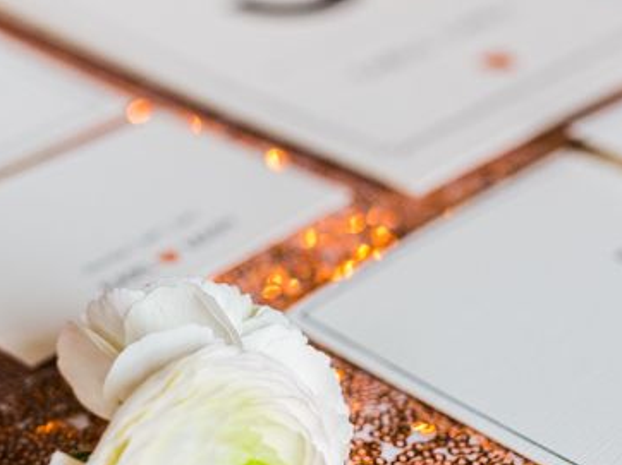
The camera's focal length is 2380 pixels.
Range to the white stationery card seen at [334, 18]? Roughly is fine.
About 58 centimeters.
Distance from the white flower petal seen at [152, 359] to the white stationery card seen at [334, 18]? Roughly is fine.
About 19 centimeters.
